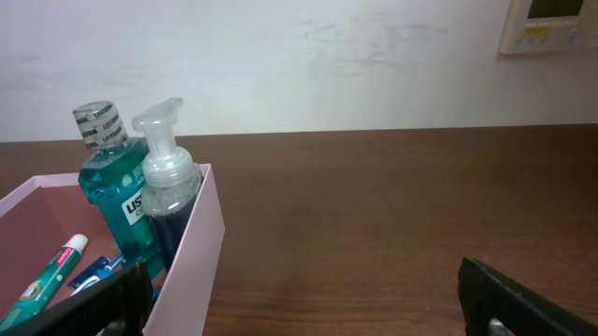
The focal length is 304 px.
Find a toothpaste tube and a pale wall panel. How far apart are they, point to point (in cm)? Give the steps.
Toothpaste tube: pixel (47, 275), depth ~ 29.5 cm
Pale wall panel: pixel (552, 22), depth ~ 49.5 cm
Difference in the image plane ~ 75.0 cm
Depth difference = 49.5 - 29.5 = 20.0 cm
Total distance = sqrt(difference in the image plane**2 + depth difference**2) = sqrt(75.0**2 + 20.0**2) = 77.6 cm
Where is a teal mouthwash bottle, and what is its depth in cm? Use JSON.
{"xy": [106, 190], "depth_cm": 24.8}
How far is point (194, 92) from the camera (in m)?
0.596
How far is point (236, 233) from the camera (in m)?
0.368
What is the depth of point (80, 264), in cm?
33.1
